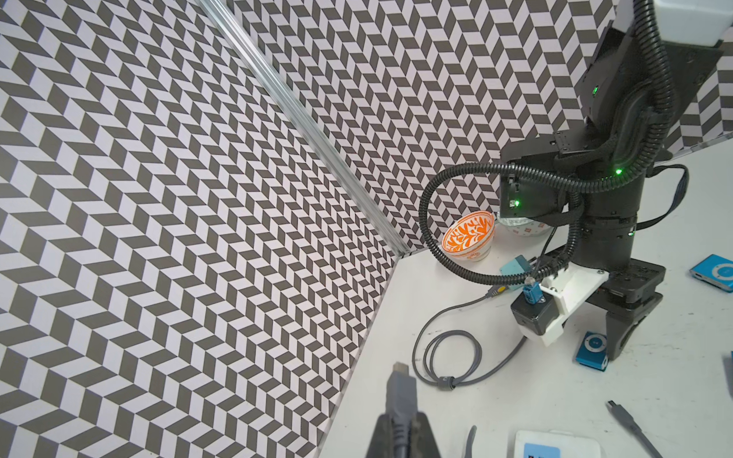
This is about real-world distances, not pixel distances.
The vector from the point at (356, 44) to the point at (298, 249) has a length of 0.39 metres.
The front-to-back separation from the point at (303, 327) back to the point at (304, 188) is 0.11 metres.
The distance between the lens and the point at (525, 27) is 0.48 metres.
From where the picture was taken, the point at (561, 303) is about 0.26 metres away.
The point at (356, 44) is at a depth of 0.60 metres.
